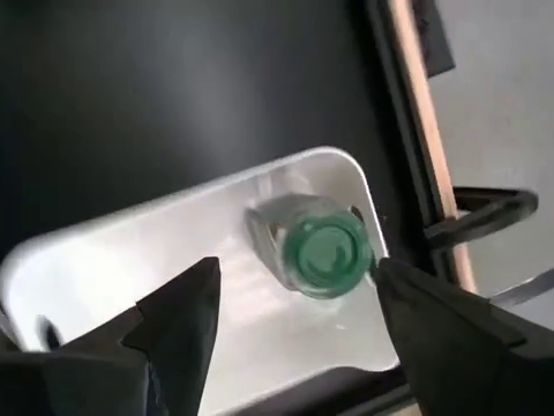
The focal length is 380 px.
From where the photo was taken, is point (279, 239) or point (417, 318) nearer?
point (417, 318)

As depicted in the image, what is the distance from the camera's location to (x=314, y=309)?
0.971 feet

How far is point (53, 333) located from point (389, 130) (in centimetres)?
27.3

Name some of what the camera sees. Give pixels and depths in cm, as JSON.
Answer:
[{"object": "green-topped spice jar", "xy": [326, 250], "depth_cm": 17.7}]

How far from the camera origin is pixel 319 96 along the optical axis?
0.964 ft

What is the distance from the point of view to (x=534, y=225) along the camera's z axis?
124.2 cm

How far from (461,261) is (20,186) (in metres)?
0.326

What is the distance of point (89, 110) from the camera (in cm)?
25.6

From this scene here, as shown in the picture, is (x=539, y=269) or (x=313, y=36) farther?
(x=539, y=269)

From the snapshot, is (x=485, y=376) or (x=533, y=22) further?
(x=533, y=22)

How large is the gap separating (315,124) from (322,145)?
1.7 cm

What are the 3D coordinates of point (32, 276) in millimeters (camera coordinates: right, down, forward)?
(-131, 37, 198)

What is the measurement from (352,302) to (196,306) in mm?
232

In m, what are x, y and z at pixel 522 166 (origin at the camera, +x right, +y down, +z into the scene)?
(0.786, -0.131, 1.214)

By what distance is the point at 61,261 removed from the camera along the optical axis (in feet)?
0.756

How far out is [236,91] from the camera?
27.9cm

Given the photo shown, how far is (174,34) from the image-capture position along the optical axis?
0.267m

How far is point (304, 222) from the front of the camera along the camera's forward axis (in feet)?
0.596
